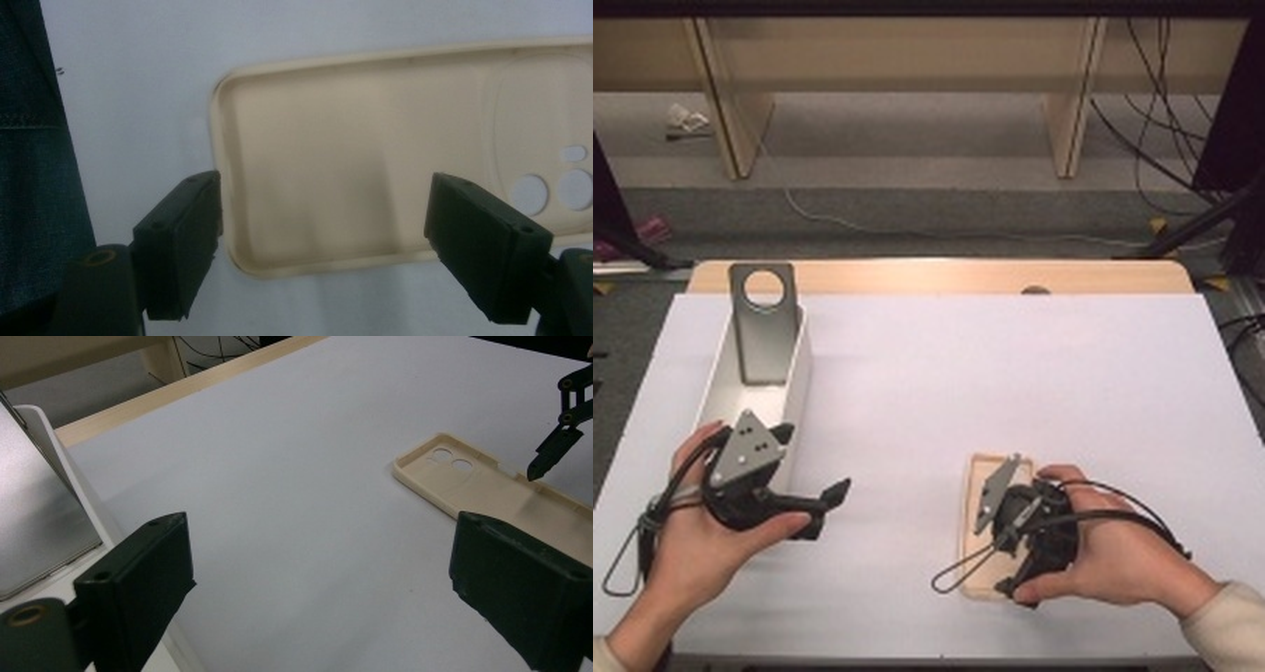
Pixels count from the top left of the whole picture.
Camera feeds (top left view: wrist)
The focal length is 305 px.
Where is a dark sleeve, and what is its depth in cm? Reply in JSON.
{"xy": [26, 140], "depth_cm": 17.2}
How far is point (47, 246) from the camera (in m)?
0.168
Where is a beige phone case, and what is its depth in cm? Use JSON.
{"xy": [350, 153], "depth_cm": 12.8}
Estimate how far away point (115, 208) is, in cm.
12.5
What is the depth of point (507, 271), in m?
0.064
